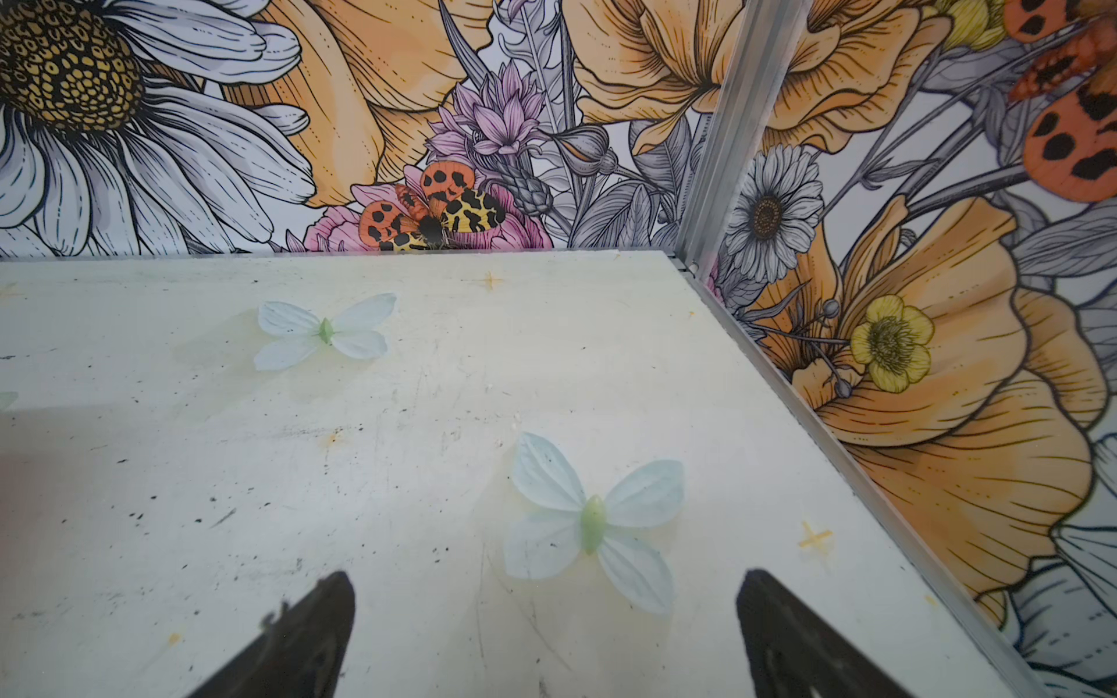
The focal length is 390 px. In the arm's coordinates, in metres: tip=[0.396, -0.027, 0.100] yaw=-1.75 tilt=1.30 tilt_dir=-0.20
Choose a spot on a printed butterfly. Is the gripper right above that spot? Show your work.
Printed butterfly: pixel (448, 209)
Spot straight below the gripper: (528, 685)
Offset right in the picture ≈ -0.096 m
Offset up in the picture ≈ 0.378 m
Picture right, in the arm's axes = (cos(yaw), sin(yaw)) = (cos(-1.75), sin(-1.75)) = (-0.178, -0.984)
Picture up, in the arm's axes = (-sin(yaw), cos(yaw)) = (0.984, -0.178)
Move = offset right * picture right + offset up * picture up = -0.096 * (-0.178, -0.984) + 0.378 * (0.984, -0.178) = (0.389, 0.027) m
New position = tip + move = (0.396, -0.027) + (0.389, 0.027) = (0.785, 0.000) m
Distance to move = sqrt(0.389^2 + 0.027^2) = 0.390 m
Lined up (within 0.02 m)? 0.390 >= 0.02, so no
